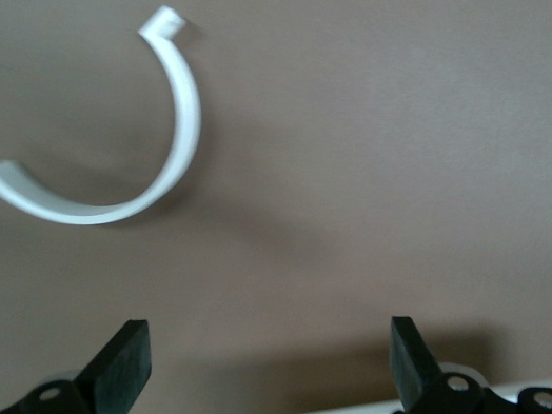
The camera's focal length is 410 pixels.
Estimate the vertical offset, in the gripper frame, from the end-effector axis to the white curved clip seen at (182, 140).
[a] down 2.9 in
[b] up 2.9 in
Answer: b
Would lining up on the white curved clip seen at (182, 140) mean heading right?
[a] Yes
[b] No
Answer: b
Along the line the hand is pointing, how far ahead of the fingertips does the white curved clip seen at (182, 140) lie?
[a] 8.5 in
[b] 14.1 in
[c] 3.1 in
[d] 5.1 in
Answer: d
